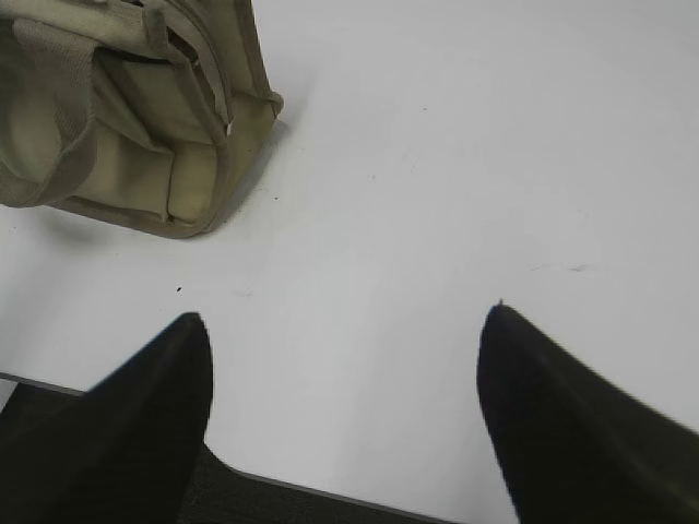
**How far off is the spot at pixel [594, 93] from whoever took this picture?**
Roughly 50.0 centimeters.

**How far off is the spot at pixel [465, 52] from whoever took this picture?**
Roughly 53.6 centimeters.

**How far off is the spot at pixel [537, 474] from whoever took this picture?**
Roughly 9.1 centimeters.

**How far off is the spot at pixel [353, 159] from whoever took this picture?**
Roughly 45.9 centimeters.

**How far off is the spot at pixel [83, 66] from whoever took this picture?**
Roughly 29.0 centimeters.

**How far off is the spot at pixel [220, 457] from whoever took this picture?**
Roughly 32.3 centimeters.

